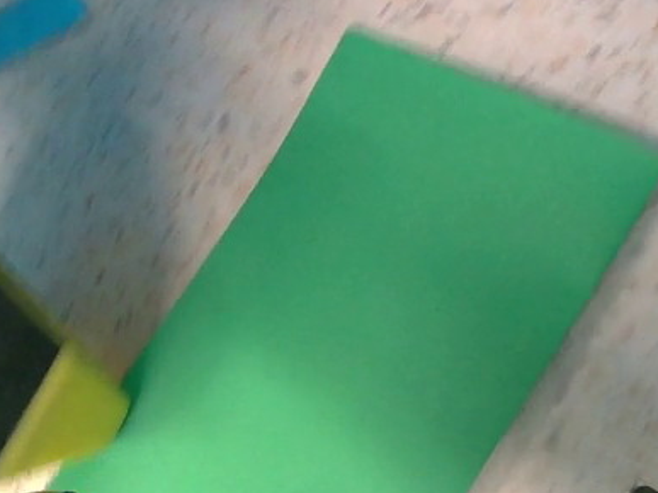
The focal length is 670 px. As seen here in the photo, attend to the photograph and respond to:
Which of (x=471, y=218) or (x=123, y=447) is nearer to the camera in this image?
(x=471, y=218)

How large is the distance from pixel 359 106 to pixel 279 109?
2.5cm

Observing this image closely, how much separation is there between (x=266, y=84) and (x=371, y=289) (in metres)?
0.072

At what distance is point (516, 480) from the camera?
0.155 m

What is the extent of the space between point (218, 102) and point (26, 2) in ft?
0.233

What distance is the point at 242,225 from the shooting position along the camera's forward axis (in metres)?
0.195

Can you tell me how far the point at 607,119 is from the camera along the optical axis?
16.6cm

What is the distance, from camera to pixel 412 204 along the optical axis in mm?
179

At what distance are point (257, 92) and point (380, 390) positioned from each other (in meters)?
0.096

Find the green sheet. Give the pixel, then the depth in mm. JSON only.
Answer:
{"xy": [380, 357], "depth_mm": 173}

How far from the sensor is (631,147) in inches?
6.40

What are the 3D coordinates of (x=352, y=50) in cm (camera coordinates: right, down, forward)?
(0.7, -5.7, 19.5)

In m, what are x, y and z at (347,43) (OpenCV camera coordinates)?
(0.005, -0.059, 0.196)

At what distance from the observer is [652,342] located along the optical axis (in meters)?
0.152

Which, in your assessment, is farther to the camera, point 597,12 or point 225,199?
point 225,199

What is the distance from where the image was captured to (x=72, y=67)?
0.231m

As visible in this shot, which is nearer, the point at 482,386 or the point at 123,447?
the point at 482,386

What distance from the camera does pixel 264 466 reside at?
17.7 cm
